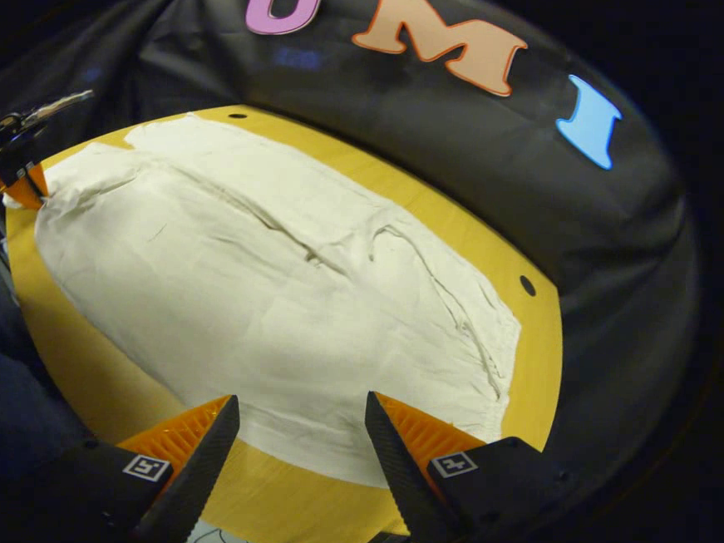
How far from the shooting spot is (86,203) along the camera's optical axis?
202 mm

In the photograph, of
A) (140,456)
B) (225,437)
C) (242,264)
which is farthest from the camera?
(242,264)

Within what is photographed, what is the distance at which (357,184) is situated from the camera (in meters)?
0.44

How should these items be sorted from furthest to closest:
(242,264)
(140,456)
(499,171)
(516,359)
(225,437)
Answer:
(499,171), (516,359), (242,264), (225,437), (140,456)

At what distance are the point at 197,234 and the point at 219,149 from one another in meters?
0.26

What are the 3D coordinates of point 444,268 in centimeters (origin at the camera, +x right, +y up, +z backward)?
(11.8, 0.7, -36.8)

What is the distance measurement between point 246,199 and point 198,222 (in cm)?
7.6

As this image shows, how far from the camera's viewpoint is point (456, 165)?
51.5 cm

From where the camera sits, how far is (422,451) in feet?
0.27

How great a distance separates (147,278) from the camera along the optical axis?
0.19 m

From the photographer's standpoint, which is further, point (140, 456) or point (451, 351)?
point (451, 351)

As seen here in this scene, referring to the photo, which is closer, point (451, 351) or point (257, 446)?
point (257, 446)

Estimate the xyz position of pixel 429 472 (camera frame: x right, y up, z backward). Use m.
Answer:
(0.030, -0.078, -0.067)

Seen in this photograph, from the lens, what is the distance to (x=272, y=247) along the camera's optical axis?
275 millimetres

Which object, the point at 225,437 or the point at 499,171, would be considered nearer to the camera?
the point at 225,437

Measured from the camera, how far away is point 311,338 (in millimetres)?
223

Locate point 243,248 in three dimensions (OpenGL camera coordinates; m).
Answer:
(-0.123, 0.029, -0.260)

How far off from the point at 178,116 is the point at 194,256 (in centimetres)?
57.6

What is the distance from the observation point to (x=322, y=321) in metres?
0.24

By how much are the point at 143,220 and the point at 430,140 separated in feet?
1.81

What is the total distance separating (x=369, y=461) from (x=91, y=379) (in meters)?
0.24

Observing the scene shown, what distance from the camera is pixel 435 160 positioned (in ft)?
1.74

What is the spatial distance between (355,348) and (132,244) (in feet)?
0.87
